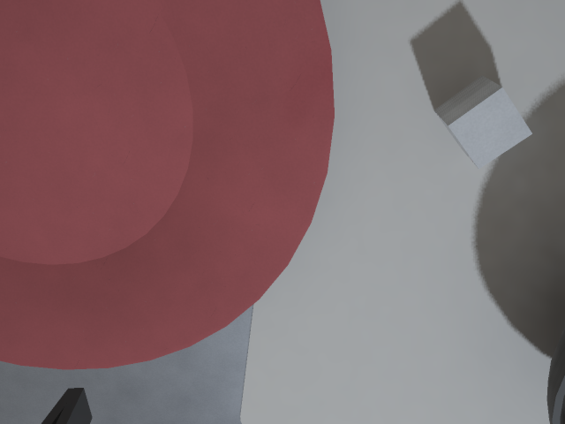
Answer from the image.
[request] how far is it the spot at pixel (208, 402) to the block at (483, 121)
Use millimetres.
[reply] 204mm
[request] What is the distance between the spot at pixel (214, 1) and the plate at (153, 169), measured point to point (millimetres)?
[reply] 72mm
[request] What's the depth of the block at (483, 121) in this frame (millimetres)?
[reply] 165mm
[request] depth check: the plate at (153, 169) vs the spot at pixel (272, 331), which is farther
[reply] The spot at pixel (272, 331)
